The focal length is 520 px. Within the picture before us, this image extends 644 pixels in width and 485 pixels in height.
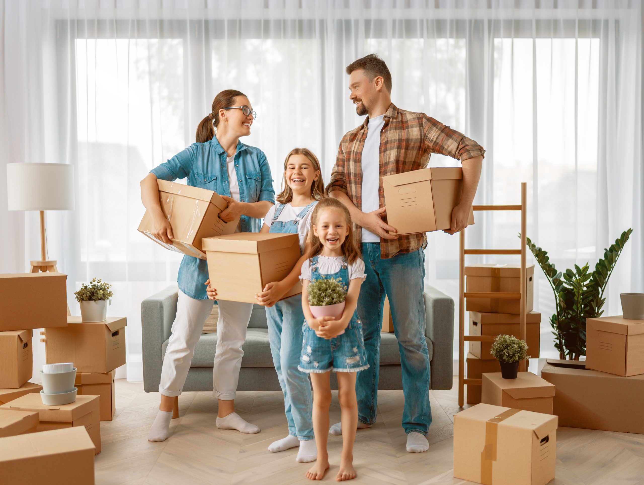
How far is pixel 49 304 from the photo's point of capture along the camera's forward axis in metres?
2.38

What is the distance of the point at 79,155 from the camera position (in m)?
3.51

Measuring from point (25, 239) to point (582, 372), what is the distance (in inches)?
137

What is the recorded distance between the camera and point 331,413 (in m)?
2.71

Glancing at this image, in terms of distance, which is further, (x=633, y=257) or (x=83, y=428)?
(x=633, y=257)

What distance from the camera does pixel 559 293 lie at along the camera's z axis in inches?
112

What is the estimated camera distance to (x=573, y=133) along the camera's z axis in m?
3.53

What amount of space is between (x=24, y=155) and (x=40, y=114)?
0.29 meters

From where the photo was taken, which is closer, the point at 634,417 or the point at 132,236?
the point at 634,417

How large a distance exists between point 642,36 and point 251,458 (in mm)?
3608

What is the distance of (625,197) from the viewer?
3564 mm

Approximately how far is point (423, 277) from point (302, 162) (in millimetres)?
718

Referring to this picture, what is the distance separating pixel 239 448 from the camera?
2.29 m

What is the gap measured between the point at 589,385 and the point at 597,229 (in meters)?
1.47

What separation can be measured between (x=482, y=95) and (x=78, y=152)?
2756mm

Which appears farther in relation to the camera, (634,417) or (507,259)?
(507,259)

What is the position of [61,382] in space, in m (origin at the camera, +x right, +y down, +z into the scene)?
(-1.04, 0.56, 2.08)

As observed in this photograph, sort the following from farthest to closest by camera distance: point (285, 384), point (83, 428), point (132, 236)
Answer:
1. point (132, 236)
2. point (285, 384)
3. point (83, 428)

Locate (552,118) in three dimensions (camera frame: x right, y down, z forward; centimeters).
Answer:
(157, -85, 355)

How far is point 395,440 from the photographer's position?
2354 mm

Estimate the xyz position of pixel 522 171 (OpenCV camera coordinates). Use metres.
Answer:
(1.37, -0.48, 3.55)

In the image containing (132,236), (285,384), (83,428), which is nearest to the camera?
(83,428)

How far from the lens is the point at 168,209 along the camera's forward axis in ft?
6.79
